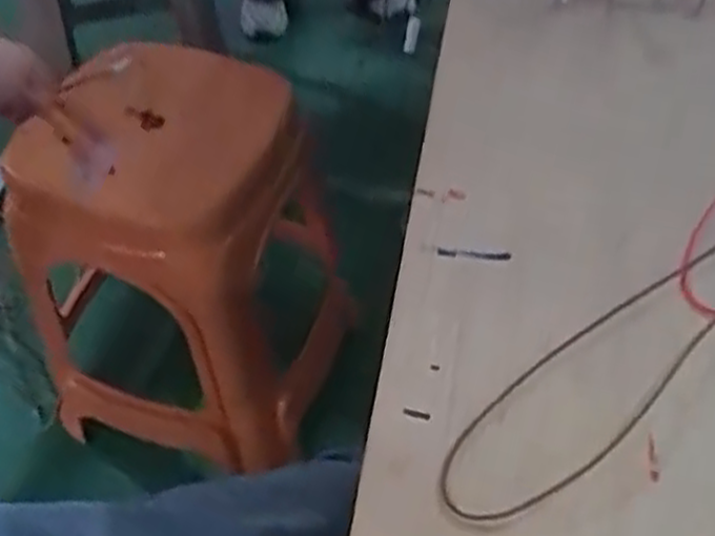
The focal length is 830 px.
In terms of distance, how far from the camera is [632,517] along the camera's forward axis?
0.341m

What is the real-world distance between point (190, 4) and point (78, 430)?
0.671 metres

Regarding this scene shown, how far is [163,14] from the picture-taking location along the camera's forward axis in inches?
50.95

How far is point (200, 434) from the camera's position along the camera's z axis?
39.45 inches

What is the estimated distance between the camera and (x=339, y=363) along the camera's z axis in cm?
119.5

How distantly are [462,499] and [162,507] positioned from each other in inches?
8.61

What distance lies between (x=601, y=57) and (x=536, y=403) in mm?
303

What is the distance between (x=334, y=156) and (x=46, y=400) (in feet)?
2.045

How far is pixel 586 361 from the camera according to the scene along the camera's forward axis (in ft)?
1.266

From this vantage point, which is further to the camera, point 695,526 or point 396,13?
point 396,13

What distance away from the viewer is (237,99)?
92.8 cm

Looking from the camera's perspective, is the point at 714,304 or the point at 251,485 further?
the point at 251,485

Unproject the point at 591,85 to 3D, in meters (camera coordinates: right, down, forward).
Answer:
(0.175, -0.136, 0.613)

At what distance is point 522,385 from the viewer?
377 mm

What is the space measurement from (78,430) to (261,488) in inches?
26.25

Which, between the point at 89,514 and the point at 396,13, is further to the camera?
the point at 396,13

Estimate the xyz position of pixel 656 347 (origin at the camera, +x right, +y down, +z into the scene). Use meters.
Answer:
(0.141, 0.038, 0.390)

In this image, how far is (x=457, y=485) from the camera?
34.3cm

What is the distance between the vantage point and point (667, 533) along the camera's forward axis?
33.7 centimetres

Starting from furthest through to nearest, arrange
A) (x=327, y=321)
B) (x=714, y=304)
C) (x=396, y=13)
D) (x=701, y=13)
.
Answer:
(x=396, y=13) → (x=327, y=321) → (x=701, y=13) → (x=714, y=304)

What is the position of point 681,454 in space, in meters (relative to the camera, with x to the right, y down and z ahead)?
(0.139, 0.080, 0.354)

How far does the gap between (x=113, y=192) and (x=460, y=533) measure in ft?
1.996

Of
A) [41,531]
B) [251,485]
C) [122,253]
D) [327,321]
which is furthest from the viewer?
[327,321]
